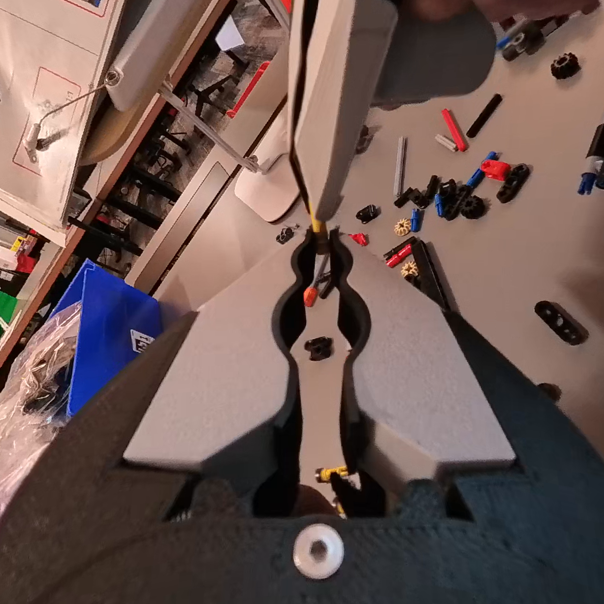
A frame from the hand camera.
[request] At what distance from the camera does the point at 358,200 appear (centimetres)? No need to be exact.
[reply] 31 cm
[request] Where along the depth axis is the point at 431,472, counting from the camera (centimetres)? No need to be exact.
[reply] 6 cm
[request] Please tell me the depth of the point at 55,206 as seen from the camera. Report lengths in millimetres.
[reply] 338 mm
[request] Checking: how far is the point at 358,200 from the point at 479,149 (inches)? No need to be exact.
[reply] 4 in
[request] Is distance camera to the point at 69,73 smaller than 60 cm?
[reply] yes
